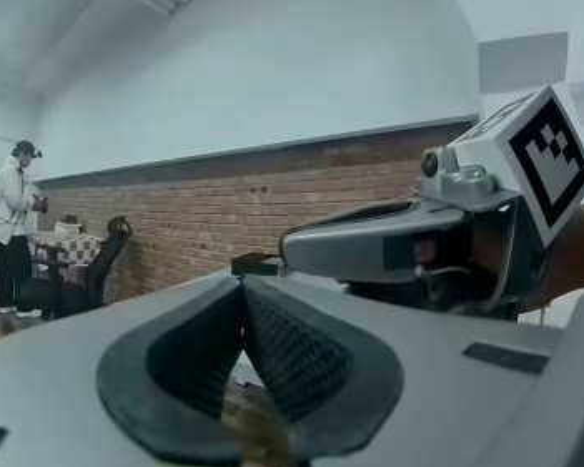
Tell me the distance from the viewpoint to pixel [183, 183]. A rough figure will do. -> Maybe 1.65 metres.
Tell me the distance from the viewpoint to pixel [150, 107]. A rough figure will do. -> Maybe 1.55 metres.
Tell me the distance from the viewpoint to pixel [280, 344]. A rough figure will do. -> Maybe 0.09 metres.
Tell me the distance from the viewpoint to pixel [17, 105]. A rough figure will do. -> Maybe 2.40 metres.
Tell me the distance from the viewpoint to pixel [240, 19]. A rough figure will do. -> Maybe 1.17 metres.
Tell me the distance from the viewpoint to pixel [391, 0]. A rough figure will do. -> Maybe 0.87 metres.
